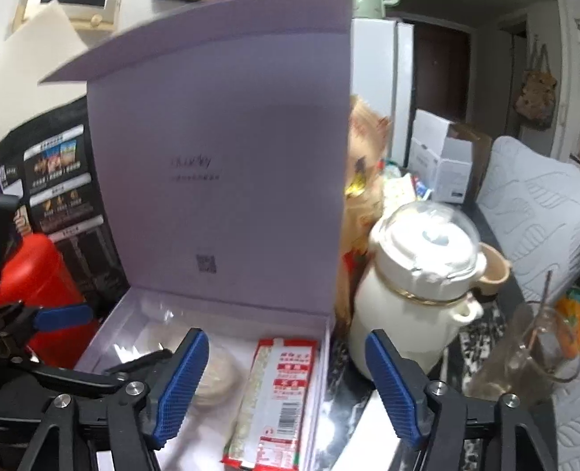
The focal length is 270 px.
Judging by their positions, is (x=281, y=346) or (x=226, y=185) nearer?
(x=226, y=185)

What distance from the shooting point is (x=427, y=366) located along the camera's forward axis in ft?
0.654

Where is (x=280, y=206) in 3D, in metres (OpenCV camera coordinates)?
(-0.006, -0.020, 0.194)

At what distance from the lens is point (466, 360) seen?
237 millimetres

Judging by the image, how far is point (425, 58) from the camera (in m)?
2.592

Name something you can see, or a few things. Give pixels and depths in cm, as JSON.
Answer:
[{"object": "dark marbled tabletop", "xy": [346, 382], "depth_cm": 23.0}, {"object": "red-and-white sachet", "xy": [271, 404], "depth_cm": 19.1}, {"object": "white lidded jar", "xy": [417, 307], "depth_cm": 16.7}]

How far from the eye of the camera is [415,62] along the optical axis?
8.781 feet

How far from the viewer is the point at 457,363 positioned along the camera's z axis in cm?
23.7

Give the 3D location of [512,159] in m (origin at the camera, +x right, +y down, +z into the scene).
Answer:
(0.521, -0.193, 0.468)

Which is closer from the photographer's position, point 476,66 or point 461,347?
point 461,347

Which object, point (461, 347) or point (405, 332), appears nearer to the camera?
point (405, 332)

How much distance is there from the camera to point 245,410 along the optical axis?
0.616ft

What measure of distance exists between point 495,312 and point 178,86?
43.8 centimetres

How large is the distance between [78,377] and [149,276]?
0.601 feet

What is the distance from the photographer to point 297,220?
196mm

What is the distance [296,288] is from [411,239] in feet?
0.339

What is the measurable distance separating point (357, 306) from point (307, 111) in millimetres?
154

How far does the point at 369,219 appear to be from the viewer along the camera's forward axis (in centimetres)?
20.8
